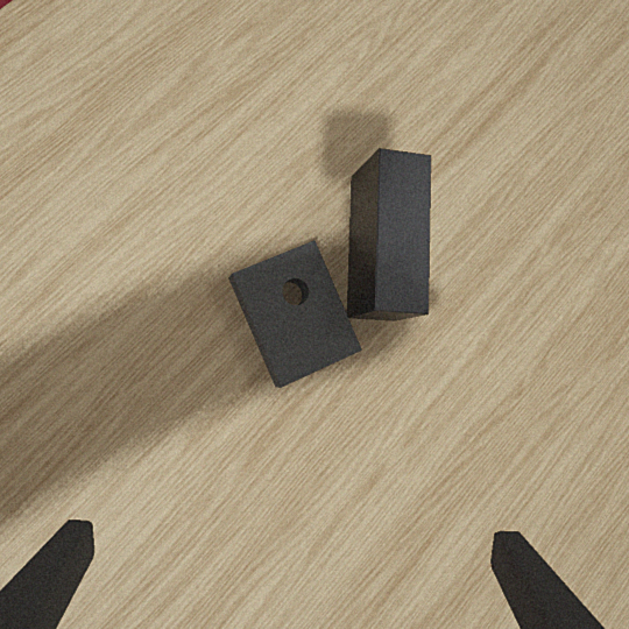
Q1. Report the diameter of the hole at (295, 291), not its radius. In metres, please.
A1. Roughly 0.017 m

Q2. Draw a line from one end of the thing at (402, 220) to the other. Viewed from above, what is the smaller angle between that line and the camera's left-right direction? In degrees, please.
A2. Roughly 88 deg

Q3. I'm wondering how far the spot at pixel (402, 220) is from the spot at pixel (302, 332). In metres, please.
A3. Roughly 0.090 m

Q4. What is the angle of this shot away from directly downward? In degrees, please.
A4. Roughly 16 deg

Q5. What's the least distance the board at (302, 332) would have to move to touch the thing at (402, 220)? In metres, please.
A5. Roughly 0.005 m

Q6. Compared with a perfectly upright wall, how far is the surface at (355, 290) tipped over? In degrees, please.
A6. Roughly 0 deg

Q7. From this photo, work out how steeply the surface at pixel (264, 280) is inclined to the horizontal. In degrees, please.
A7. Roughly 0 deg

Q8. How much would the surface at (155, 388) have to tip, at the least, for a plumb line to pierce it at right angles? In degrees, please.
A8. Roughly 0 deg

